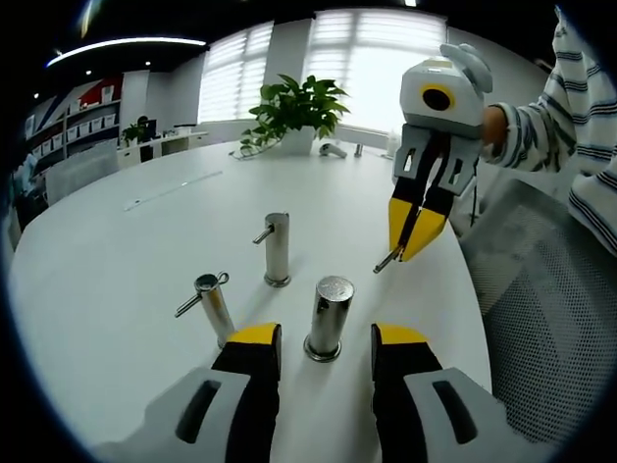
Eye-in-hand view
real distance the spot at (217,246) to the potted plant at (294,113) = 69.5 cm.
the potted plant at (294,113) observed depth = 72.7 cm.
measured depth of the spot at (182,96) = 328.1 cm.
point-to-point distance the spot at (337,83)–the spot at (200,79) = 300.8 cm.
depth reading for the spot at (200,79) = 295.0 cm.
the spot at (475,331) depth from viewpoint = 13.7 cm.
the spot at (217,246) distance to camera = 23.0 cm.
